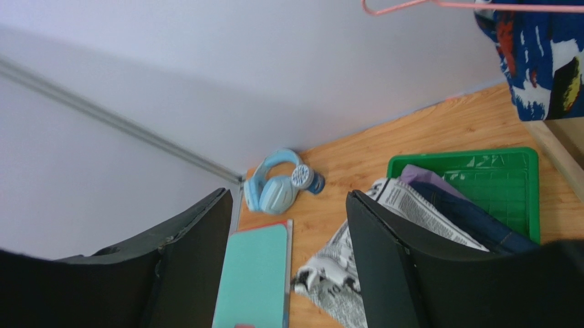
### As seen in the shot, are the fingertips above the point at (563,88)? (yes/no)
No

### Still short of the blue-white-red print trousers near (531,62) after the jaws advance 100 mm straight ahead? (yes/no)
Yes

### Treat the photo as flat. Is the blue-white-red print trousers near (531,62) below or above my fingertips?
Above

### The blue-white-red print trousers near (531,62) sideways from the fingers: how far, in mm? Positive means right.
255

